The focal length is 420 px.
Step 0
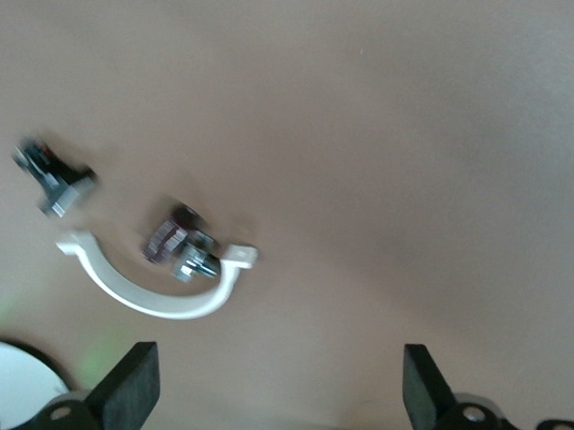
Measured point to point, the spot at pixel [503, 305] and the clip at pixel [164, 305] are 35.3 centimeters apart.
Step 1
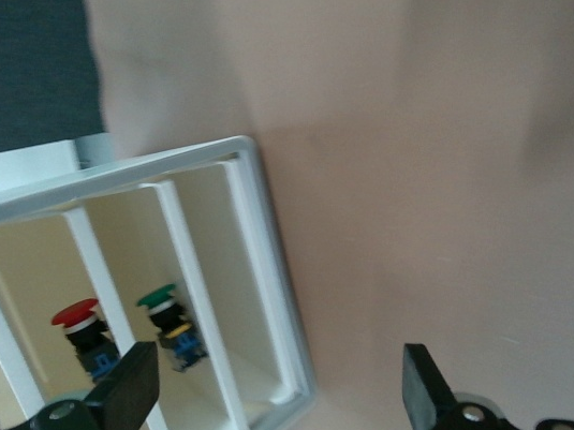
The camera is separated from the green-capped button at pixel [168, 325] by 40.2 centimeters.
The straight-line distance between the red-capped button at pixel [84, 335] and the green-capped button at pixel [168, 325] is 7.2 centimeters.
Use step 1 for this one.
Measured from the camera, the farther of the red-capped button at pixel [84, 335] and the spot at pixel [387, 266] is the red-capped button at pixel [84, 335].
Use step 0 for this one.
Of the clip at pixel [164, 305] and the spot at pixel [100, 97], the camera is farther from the clip at pixel [164, 305].
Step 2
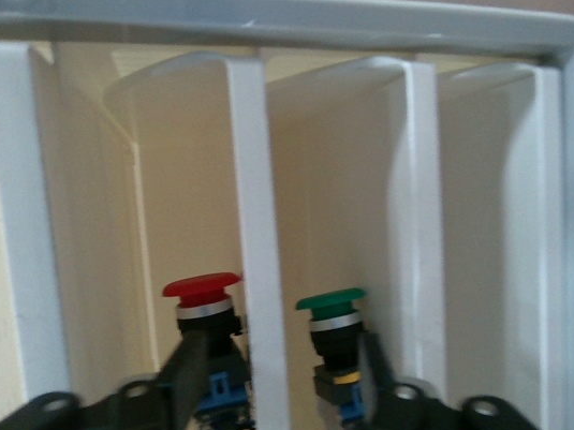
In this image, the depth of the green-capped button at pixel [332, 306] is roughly 22.0 centimeters.
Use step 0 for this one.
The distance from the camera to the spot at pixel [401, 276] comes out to 40.2 centimeters.
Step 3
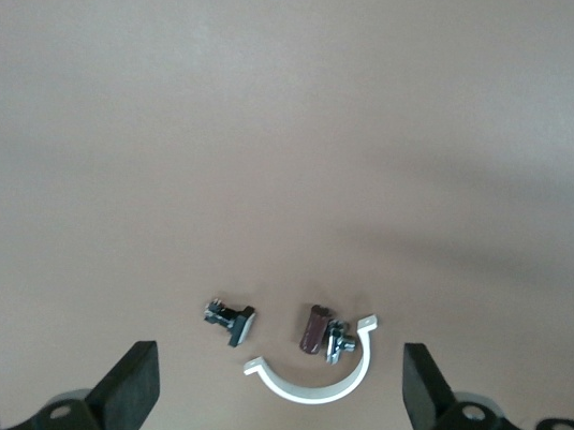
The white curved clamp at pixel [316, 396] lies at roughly 58.8 centimeters from the camera.
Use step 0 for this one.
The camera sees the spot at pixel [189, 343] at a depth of 51.2 centimeters.
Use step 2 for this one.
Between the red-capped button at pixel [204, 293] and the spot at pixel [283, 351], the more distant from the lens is the red-capped button at pixel [204, 293].
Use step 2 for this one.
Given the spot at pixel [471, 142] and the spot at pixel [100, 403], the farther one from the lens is the spot at pixel [471, 142].
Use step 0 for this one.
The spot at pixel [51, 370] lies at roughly 57.3 centimeters from the camera.
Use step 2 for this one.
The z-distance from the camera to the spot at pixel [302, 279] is 30.3 centimeters.
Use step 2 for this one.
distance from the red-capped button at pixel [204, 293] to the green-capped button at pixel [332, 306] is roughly 6.7 centimeters
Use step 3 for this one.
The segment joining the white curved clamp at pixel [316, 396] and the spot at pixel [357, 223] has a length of 25.7 centimeters.
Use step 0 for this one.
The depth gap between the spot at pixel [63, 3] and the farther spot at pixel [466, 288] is 8.6 centimeters.
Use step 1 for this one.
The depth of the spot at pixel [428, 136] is 23.6 centimeters.
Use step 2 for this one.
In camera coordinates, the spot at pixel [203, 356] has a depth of 15.6 centimeters.
